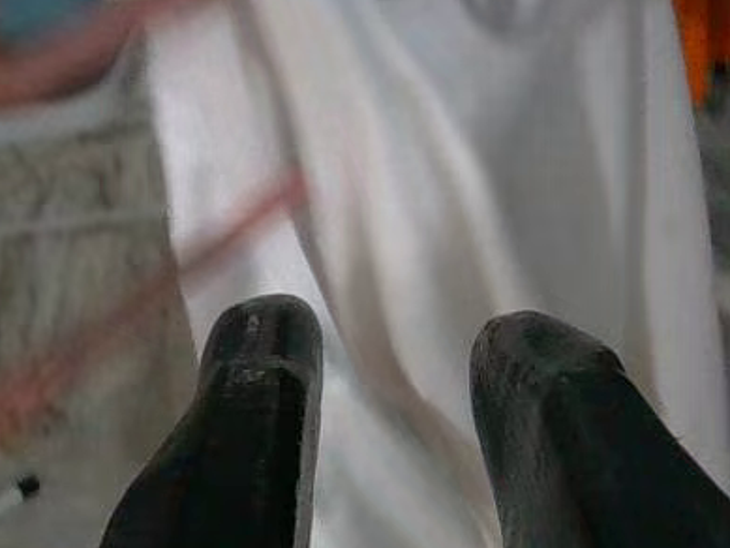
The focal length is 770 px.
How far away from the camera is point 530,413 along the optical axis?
0.08 meters

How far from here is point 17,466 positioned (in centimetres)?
100.9

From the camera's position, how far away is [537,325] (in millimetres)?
90

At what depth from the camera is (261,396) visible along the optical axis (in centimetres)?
7.1

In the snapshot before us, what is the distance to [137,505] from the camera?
0.206 feet

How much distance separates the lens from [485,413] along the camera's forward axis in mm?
92

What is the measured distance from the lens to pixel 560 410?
73 mm

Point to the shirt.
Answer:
(492,128)

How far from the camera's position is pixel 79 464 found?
1.00 meters
